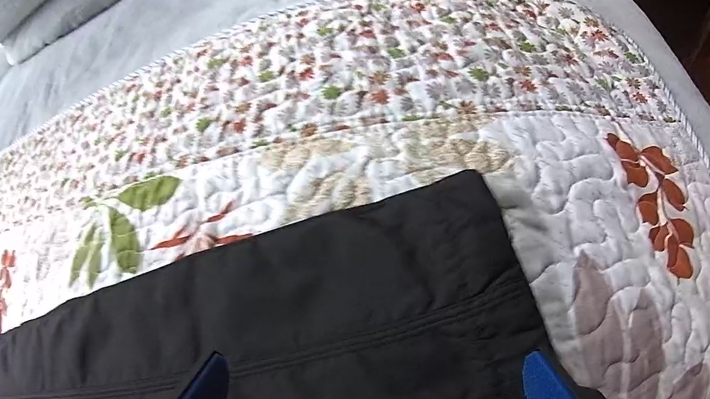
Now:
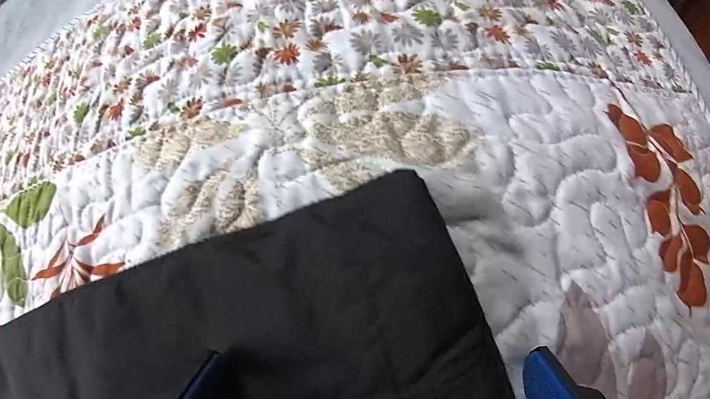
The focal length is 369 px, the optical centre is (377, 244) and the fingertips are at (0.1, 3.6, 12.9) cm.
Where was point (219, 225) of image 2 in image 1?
[337, 206]
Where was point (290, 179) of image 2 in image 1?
[390, 178]
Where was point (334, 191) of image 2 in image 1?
[422, 185]
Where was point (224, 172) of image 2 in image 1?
[340, 173]
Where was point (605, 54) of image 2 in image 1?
[609, 97]
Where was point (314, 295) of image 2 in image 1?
[416, 241]
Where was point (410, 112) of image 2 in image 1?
[470, 140]
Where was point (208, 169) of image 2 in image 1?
[327, 171]
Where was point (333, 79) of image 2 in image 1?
[415, 116]
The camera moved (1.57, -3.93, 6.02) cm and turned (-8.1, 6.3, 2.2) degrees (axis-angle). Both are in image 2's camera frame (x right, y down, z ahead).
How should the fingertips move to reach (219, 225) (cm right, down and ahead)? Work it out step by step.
Same point in image 1: (337, 206)
Lens distortion: too large to triangulate
Depth by eye: about 13.5 cm
Right of the camera: about -6.2 cm
Down from the camera: about -0.7 cm
Offset = (right, down, depth) - fingertips = (-6.2, -0.7, 13.5) - (0.1, 3.6, 12.9) = (-6.3, -4.3, 0.6) cm
Is that point where the fingertips would close? no
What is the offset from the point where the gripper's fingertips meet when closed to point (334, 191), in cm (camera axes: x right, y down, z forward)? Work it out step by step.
Same point in image 1: (422, 185)
Lens distortion: small
With the camera's turn undone = (422, 185) rotated by (8.1, -6.3, -2.2) degrees = (379, 130)
Parallax in y = 130 - 191 = -61 px
Pixels from centre = 130 - 244 = -114 px
Depth = (focal length * move down - pixels from centre * move ahead) / parallax = (369 * (-3.93) - (-114) * 6.02) / (-61) = (-1450.17 - (-686.28)) / (-61) = -763.89 / (-61) = 12.5 cm
Right of the camera = (x - centre x) * depth / focal length = (334 - 377) * 12.5 / 369 = -1.5 cm
Down from the camera = (y - centre y) * depth / focal length = (191 - 244) * 12.5 / 369 = -1.8 cm
Offset = (right, down, depth) - fingertips = (-1.5, -1.8, 12.5) - (0.1, 3.6, 12.9) = (-1.6, -5.4, -0.4) cm
Is that point where the fingertips would close? no
